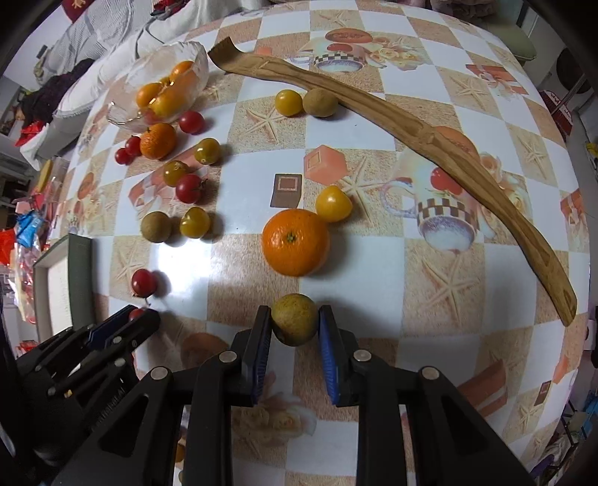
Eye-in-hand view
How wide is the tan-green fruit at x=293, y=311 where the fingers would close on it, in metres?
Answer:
Maybe 0.021 metres.
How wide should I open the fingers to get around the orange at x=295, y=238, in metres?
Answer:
Maybe 0.036 metres.
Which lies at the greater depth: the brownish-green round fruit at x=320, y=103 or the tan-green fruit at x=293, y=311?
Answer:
The brownish-green round fruit is deeper.
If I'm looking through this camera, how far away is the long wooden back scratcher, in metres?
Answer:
I'd estimate 0.133 metres.
